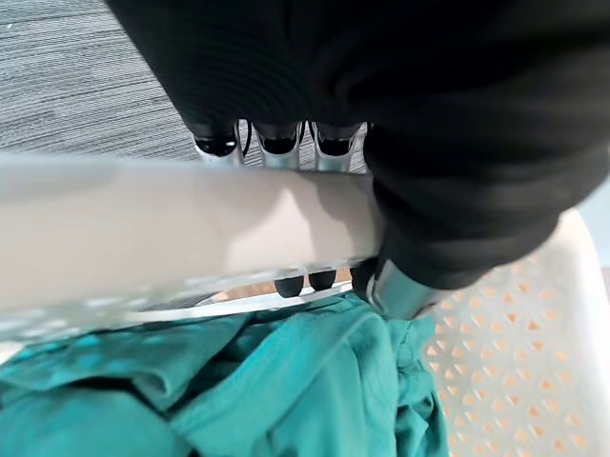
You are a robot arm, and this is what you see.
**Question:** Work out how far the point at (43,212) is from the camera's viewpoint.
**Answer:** 0.064 m or so.

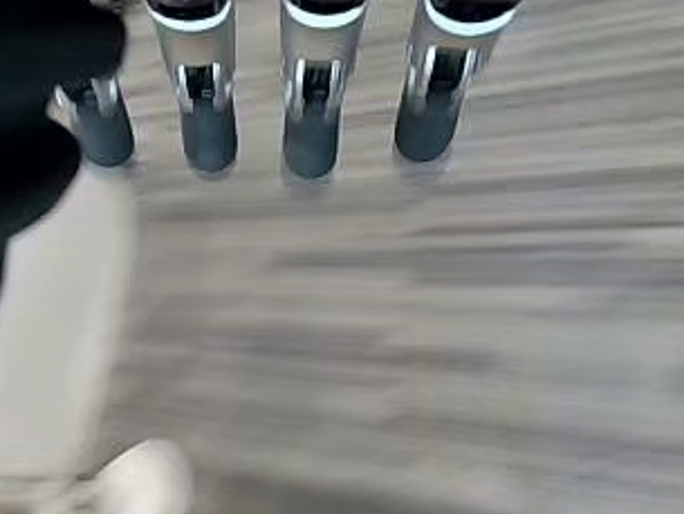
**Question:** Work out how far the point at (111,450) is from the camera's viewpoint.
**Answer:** 0.873 m or so.

